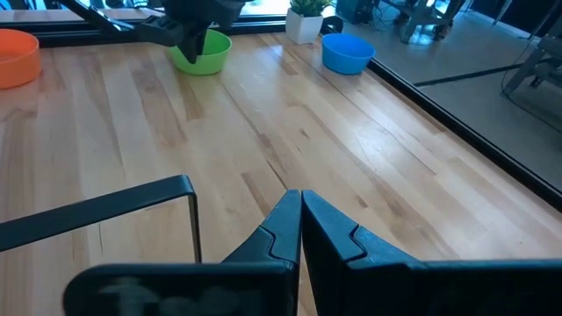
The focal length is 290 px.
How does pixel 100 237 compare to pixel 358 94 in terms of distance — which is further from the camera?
pixel 358 94

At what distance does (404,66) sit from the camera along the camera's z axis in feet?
9.21

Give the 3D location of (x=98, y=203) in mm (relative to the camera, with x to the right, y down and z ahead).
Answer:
(-93, 24, 145)

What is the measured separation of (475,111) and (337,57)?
2343 mm

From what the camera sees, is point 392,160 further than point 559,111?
No

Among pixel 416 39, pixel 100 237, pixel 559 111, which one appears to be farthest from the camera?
pixel 416 39

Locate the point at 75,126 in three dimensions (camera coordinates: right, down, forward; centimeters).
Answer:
(-28.4, -4.1, 39.3)

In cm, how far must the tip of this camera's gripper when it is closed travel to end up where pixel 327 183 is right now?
28.5

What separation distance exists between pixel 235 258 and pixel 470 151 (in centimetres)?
54.9

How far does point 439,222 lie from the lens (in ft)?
1.21

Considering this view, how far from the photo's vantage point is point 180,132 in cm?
41.8

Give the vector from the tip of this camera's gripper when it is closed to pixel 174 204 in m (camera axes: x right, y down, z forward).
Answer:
(-0.133, 0.037, 0.221)

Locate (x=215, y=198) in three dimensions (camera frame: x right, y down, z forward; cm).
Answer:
(-7.8, 5.1, 34.4)

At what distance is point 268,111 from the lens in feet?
1.59

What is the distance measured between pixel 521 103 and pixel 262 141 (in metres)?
3.17

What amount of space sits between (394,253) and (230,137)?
37.9 centimetres

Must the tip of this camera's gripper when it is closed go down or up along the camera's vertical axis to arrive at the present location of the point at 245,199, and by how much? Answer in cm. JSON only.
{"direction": "down", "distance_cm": 3.4}

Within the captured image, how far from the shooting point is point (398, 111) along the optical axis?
0.55 m

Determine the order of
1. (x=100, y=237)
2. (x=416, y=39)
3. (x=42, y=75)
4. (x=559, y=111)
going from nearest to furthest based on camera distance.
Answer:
(x=100, y=237) → (x=42, y=75) → (x=559, y=111) → (x=416, y=39)

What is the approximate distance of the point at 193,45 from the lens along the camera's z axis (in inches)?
17.64

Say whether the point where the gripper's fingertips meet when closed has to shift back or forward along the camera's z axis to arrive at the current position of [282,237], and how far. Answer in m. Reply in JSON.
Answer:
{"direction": "back", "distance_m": 0.040}

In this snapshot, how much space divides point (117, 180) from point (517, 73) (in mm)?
3411

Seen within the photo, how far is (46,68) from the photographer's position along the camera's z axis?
47.9 cm

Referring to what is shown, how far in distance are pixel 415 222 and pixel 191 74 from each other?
445 mm

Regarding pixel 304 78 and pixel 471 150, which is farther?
pixel 304 78

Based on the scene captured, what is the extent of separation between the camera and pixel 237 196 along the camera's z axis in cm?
35.2

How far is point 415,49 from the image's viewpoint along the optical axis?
3.18m
